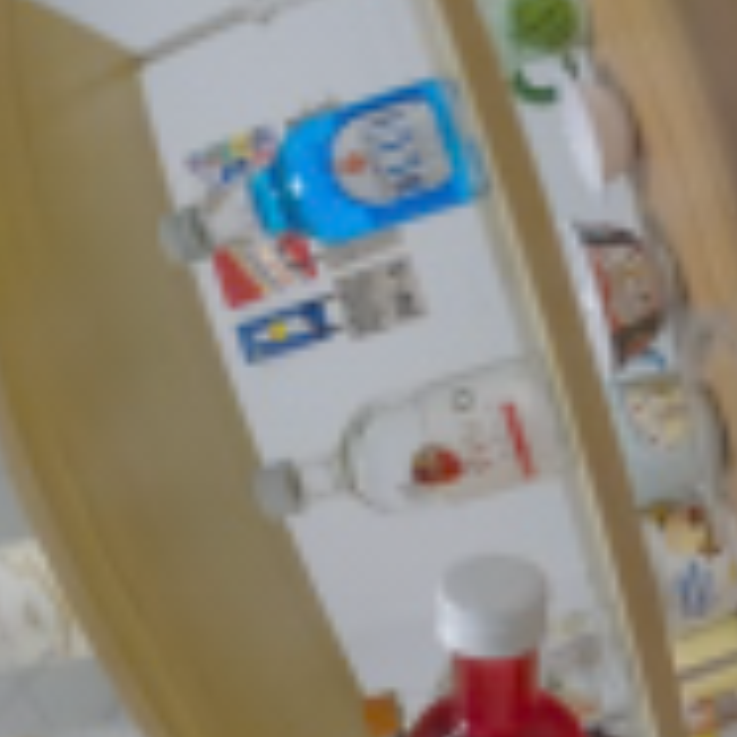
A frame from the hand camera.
Does this frame include the red label? Write 1 for yes and 0 for no.
1
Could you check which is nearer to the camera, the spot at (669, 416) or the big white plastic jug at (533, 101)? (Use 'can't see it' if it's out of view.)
can't see it
Where in the image do you see a white cap, and how far from the camera (in mm)? (Use 'can't see it' if it's out of view.)
(495, 606), 91 millimetres
